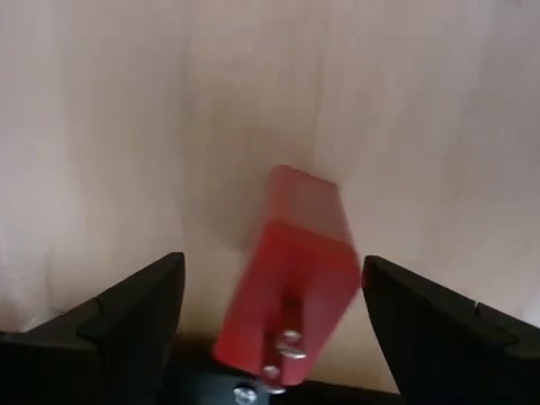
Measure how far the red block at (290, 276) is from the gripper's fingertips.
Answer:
17 mm
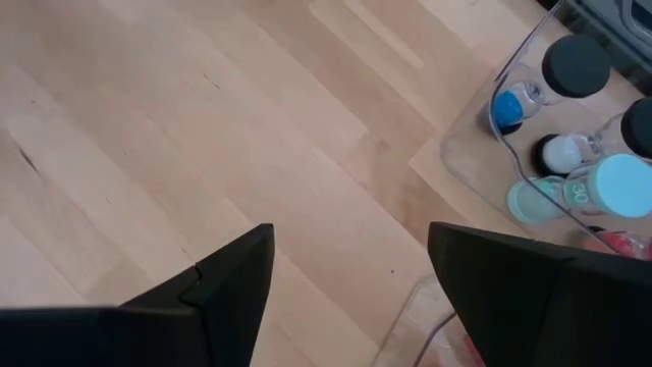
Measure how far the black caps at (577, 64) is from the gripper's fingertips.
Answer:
234 mm
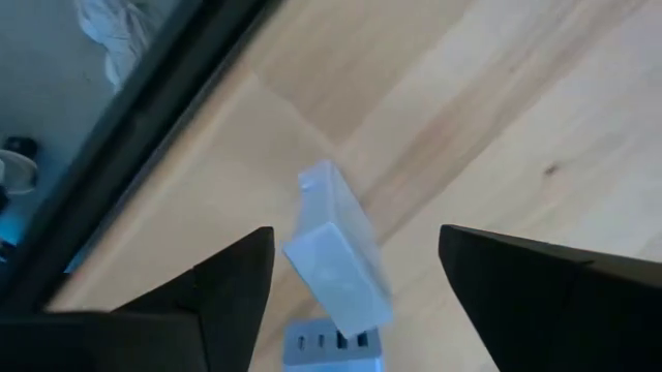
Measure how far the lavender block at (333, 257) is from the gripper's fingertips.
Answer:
25 mm
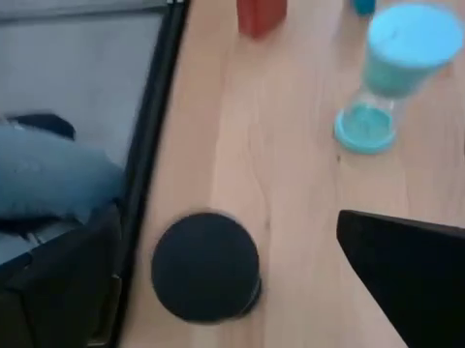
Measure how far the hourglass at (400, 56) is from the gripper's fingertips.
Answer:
125 mm
